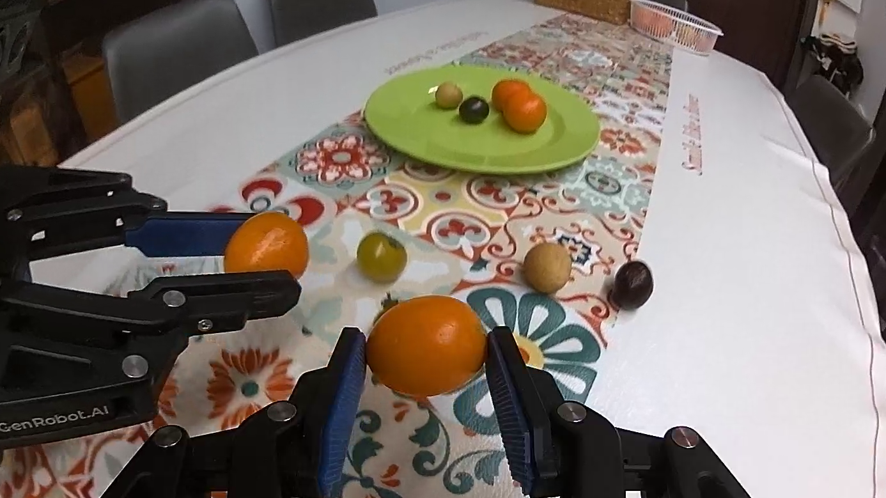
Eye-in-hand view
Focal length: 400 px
Operator: I'm curious how wide the small tan fruit at column 546, row 265 is. Measure in cm. Digits only.
Robot: 2.7
Operator: The small tan fruit at column 546, row 265 and the big orange at column 428, row 343: which of them is farther from the lens?
Robot: small tan fruit
Operator: From this vantage point, how far off is the green plate? Measure in cm. Digits only.
Robot: 36.6
